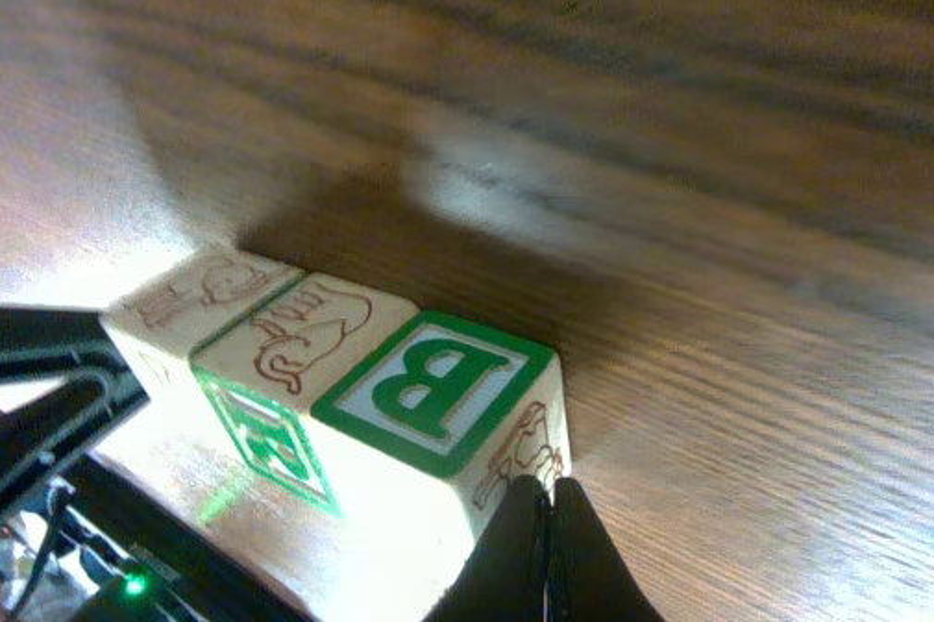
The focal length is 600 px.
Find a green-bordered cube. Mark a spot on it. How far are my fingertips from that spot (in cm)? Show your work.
Where the fingertips would meet: at (540, 507), depth ≈ 9.5 cm
Green-bordered cube: at (278, 360), depth ≈ 10.3 cm
Ahead = object depth - fingertip depth = 10.3 - 9.5 = 0.8 cm
Right of the fingertips ≈ -4.5 cm
Down from the fingertips ≈ -2.2 cm
Distance = √(ahead² + right² + down²) = √(0.8² + (-4.5)² + (-2.2)²) = 5.1 cm
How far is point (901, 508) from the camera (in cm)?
8.1
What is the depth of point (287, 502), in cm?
23.5
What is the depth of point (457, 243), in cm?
9.9
